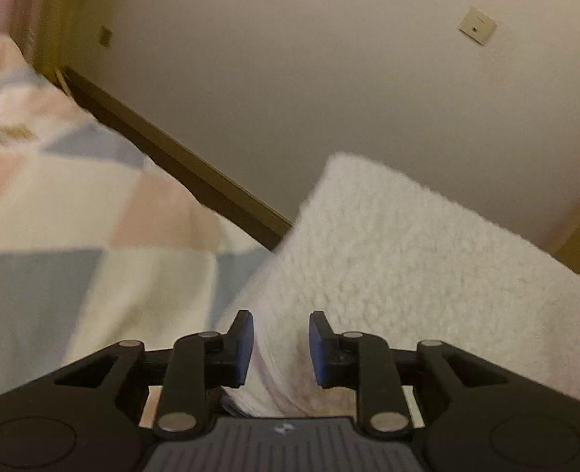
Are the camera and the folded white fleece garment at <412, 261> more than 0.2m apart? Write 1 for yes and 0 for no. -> 1
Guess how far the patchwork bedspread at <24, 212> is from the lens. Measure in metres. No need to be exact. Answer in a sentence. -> The picture puts the patchwork bedspread at <24, 212> at a depth of 0.28m.
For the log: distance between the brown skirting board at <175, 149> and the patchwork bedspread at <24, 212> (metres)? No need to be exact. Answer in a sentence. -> The distance of the brown skirting board at <175, 149> from the patchwork bedspread at <24, 212> is about 1.35m.
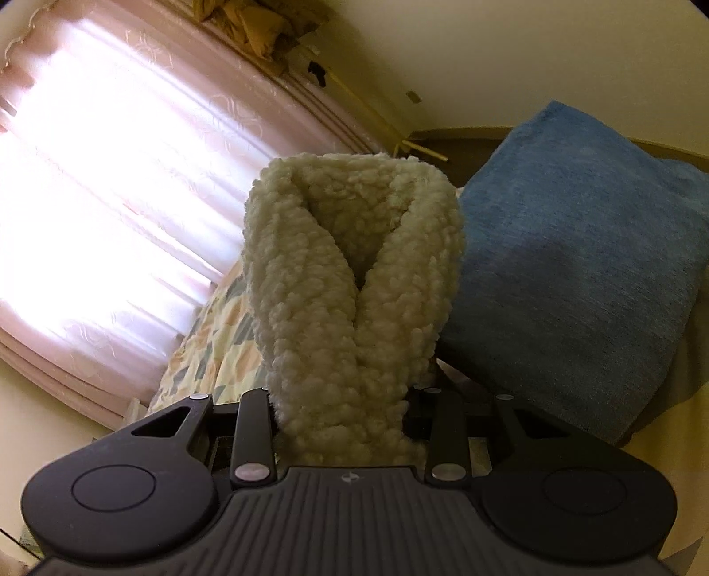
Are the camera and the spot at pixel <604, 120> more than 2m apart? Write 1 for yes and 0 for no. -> 0
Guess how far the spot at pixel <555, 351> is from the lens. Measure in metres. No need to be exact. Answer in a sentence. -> The picture puts the spot at pixel <555, 351> at a depth of 0.16m.
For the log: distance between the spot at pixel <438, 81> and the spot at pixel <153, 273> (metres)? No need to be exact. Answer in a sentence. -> The distance of the spot at pixel <438, 81> from the spot at pixel <153, 273> is about 1.91m.
